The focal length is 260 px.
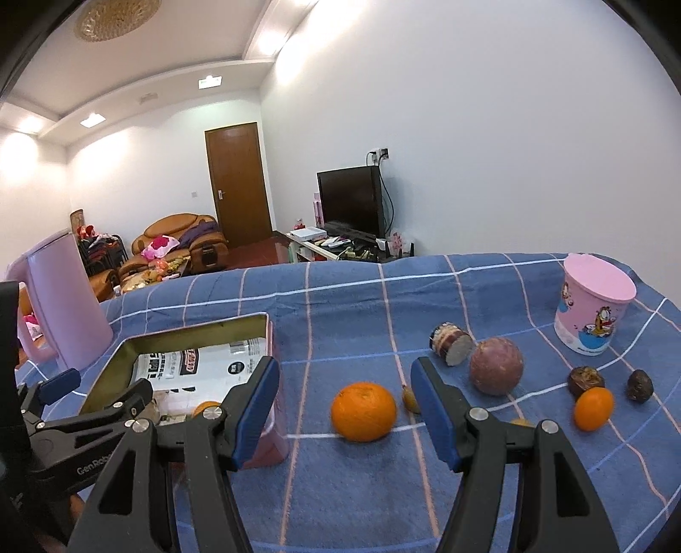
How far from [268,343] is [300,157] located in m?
2.876

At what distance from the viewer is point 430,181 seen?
1.226 meters

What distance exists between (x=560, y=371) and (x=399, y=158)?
147.1 cm

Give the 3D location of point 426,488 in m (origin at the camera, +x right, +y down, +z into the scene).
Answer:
(0.053, 0.124, 0.126)

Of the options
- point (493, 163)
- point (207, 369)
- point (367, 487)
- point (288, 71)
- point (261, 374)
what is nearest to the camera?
point (261, 374)

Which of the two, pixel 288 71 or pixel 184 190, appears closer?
pixel 288 71

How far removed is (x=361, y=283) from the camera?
0.302 metres

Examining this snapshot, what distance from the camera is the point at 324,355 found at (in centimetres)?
26.8

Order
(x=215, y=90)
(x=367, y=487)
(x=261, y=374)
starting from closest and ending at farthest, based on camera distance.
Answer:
1. (x=261, y=374)
2. (x=367, y=487)
3. (x=215, y=90)

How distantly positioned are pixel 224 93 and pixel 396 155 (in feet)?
12.291

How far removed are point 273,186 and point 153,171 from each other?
203.0 cm

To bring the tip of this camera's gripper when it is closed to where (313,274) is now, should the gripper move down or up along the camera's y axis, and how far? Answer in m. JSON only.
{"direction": "up", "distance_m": 0.060}

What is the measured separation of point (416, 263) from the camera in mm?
313

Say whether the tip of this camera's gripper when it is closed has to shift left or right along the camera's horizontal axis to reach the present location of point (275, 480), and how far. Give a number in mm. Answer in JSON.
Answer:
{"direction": "left", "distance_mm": 48}

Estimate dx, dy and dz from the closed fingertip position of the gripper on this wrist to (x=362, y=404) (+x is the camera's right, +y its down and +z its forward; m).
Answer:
(0.012, 0.038, 0.035)

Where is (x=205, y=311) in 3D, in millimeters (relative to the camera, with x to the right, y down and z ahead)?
(-182, 24, 311)

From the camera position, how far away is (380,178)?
140.5 centimetres

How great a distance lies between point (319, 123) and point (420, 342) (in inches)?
94.31

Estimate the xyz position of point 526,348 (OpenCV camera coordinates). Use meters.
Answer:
(0.196, 0.059, 0.227)

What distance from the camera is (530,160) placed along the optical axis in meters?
0.715

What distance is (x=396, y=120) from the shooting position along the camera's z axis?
4.142 ft

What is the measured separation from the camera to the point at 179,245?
9.357 ft

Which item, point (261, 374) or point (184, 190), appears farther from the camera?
point (184, 190)

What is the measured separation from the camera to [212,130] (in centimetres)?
319.9

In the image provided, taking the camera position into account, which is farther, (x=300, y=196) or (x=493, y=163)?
(x=300, y=196)

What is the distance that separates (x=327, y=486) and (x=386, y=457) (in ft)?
0.151

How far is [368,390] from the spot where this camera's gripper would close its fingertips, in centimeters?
5.8
